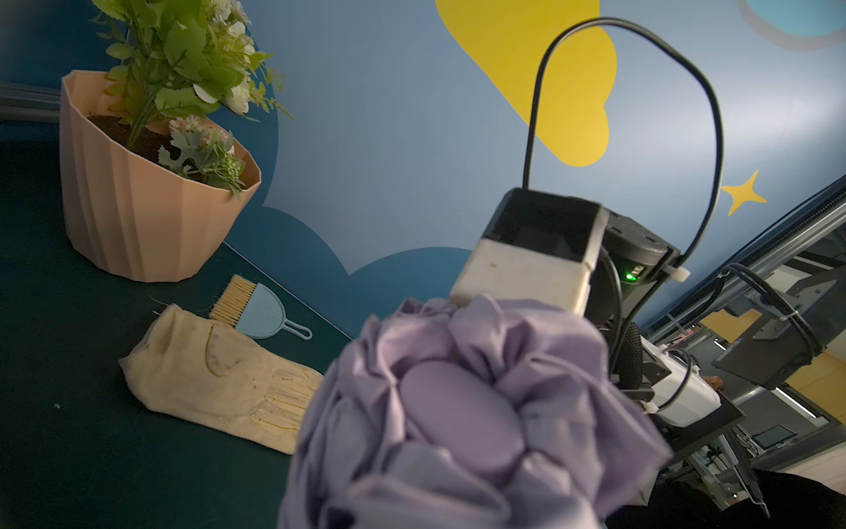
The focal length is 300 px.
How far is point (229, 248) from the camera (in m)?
0.545
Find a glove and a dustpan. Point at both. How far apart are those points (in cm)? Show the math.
Glove: pixel (205, 366), depth ≈ 38.0 cm
Dustpan: pixel (262, 315), depth ≈ 49.3 cm
Gap across the image ≈ 5.2 cm
Depth gap = 49.3 − 38.0 = 11.3 cm
Distance = √(gap across the image² + depth gap²) = √(5.2² + 11.3²) = 12.4 cm
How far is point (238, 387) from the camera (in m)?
0.393
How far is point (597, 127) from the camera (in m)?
0.478
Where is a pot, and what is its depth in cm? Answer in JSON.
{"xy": [136, 220], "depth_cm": 33.7}
